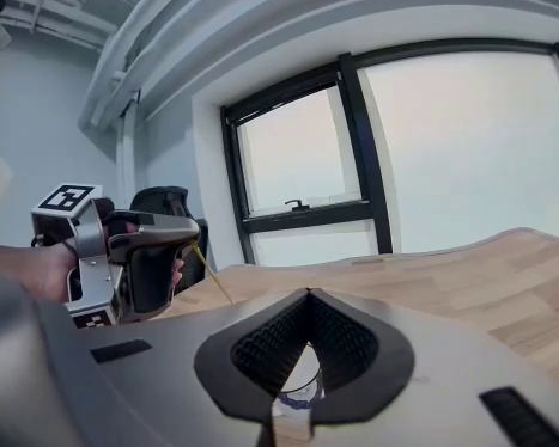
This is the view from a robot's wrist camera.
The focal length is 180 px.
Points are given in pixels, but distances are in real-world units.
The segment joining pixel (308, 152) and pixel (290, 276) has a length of 712 millimetres.
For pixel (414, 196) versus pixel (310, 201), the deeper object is pixel (310, 201).
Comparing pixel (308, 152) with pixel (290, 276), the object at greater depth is pixel (308, 152).
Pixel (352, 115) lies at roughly 773 millimetres from the camera.
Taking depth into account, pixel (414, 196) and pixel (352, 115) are 547 millimetres apart.
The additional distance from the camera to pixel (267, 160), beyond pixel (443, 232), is 412 millimetres.
